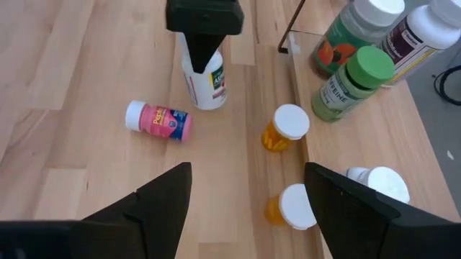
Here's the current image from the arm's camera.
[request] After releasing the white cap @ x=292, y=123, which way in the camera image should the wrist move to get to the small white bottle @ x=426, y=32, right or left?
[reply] right
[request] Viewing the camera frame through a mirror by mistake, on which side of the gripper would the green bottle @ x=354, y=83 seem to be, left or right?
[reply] left
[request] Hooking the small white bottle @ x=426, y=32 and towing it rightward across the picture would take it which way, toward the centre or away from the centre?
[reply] away from the centre
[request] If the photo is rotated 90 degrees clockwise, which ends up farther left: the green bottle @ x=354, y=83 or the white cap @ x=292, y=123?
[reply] the white cap
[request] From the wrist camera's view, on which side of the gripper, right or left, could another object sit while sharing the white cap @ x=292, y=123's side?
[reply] right
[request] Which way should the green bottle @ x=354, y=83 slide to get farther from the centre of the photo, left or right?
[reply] right
